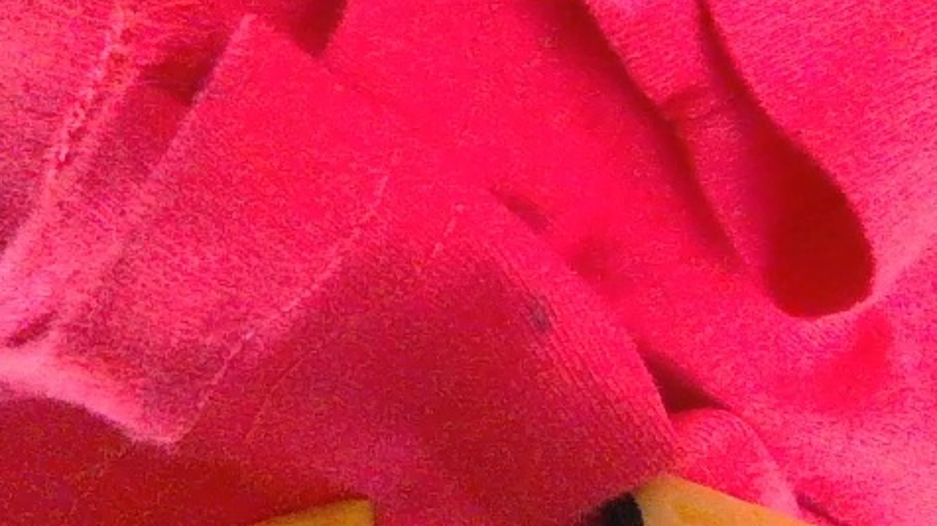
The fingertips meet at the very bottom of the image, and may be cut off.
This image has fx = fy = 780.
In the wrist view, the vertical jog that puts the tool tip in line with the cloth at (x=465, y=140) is 0.046 meters up.
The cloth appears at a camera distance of 0.078 meters.
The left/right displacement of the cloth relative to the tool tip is 0.003 meters to the left.
